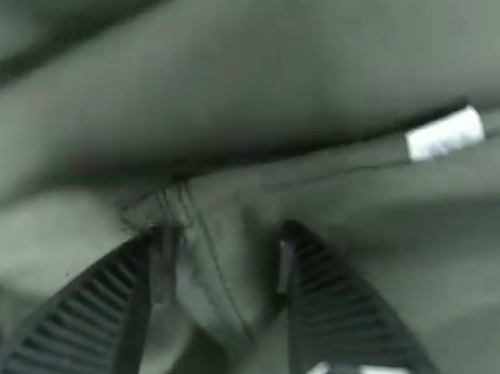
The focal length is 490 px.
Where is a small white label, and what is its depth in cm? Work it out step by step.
Position in the image: (458, 130)
Edges: (410, 151), (482, 120)
Size in pixels = sqrt((482 - 410)**2 + (151 - 120)**2) = 78 px
Real size ~ 1.7 cm
Distance = focal length * real size / size in pixels = 490 * 1.7 / 78 = 10.7 cm
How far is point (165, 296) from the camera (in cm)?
12.5
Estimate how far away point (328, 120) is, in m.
0.117
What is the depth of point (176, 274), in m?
0.127
